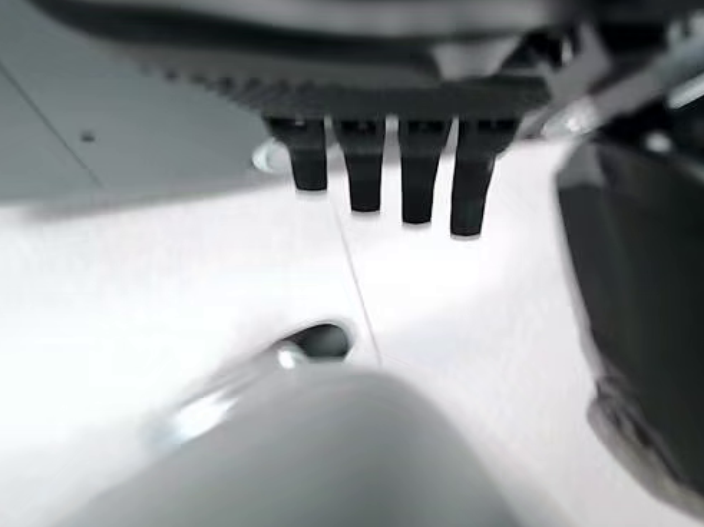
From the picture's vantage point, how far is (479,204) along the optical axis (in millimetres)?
158

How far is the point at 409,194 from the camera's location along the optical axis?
0.167m

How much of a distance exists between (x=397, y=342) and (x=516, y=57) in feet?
1.812

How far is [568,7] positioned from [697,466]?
0.287 feet

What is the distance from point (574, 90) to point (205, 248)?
1.788 ft

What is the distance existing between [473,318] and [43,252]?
557 millimetres

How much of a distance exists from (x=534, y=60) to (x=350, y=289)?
0.538 m

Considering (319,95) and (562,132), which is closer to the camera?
(319,95)

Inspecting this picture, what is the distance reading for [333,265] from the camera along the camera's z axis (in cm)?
60.1

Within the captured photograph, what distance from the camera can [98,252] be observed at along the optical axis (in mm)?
545

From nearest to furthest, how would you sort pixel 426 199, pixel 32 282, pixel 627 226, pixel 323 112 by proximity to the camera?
1. pixel 627 226
2. pixel 323 112
3. pixel 426 199
4. pixel 32 282

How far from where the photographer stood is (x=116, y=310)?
21.17 inches

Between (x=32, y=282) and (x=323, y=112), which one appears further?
(x=32, y=282)

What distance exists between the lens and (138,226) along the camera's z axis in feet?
1.837

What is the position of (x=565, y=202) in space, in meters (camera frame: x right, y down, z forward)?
(0.035, -0.010, 0.069)

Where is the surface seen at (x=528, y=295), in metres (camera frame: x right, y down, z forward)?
(0.280, 0.051, 0.668)

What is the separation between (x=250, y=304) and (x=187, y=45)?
0.528m

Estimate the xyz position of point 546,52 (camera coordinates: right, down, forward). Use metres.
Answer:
(0.030, -0.032, 0.064)

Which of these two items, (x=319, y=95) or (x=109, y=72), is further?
(x=109, y=72)

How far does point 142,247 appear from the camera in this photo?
0.555 meters

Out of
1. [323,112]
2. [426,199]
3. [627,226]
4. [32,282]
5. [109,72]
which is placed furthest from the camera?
[32,282]

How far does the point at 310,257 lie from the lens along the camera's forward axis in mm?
597

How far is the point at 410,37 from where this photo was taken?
0.051m
